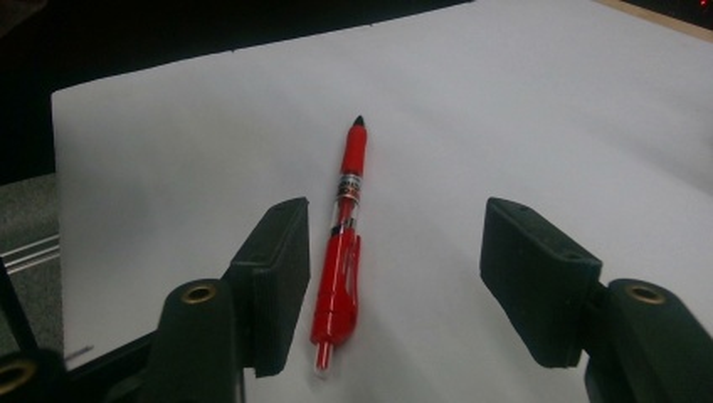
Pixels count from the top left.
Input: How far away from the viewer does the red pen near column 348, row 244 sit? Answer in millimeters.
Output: 154 millimeters
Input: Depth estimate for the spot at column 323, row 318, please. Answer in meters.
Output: 0.131 meters
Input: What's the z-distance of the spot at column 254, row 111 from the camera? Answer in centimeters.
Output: 23.4 centimeters
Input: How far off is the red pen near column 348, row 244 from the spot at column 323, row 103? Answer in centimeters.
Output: 12.4 centimeters
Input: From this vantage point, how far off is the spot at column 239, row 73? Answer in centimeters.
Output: 26.9 centimeters
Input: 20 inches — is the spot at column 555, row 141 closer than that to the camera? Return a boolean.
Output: true
